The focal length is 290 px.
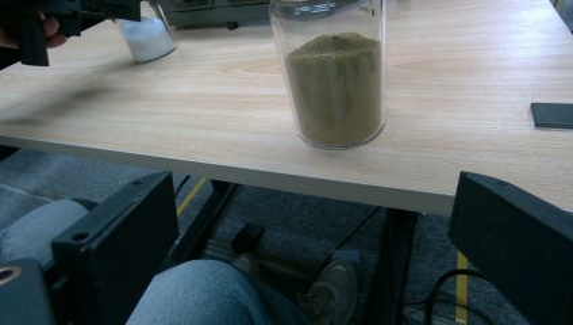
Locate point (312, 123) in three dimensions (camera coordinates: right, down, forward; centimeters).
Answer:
(1.3, -1.9, 14.4)

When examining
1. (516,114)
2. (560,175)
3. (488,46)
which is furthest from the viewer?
(488,46)

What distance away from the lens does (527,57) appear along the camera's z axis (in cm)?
17.5

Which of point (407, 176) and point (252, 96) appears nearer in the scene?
point (407, 176)

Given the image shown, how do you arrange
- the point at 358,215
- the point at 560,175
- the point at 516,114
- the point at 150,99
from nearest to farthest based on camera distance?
the point at 560,175, the point at 516,114, the point at 150,99, the point at 358,215

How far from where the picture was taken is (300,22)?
0.367 ft

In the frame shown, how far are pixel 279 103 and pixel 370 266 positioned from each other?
20.85 inches

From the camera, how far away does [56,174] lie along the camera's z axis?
1.21 metres

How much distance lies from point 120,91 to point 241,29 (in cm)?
15.7

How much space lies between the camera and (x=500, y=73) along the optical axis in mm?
168

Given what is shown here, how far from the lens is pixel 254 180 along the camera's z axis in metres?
0.16

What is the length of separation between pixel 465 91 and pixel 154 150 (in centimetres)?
18.7

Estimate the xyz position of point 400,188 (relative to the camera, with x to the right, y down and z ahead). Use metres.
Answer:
(0.048, 0.011, 0.123)

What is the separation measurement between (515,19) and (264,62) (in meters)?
0.19

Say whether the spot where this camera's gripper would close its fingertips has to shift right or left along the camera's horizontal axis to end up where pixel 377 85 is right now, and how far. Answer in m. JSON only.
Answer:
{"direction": "right", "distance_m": 0.033}

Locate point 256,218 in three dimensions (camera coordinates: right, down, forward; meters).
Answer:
(-0.079, 0.149, 0.780)

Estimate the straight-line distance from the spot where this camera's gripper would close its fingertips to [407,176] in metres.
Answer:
0.05

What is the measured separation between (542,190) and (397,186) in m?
0.05

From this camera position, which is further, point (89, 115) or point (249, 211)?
point (249, 211)

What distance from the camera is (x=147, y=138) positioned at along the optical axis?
0.20m

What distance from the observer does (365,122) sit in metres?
0.14

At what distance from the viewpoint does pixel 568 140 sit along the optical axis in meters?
0.12

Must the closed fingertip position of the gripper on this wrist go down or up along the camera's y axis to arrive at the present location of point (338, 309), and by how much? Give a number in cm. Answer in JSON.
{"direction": "down", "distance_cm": 25.1}

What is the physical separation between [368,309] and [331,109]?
0.52m

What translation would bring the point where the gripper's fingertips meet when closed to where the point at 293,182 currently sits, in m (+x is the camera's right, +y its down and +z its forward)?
(-0.005, 0.003, 0.033)

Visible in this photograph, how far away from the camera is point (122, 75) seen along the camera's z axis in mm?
311

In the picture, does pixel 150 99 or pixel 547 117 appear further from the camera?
pixel 150 99
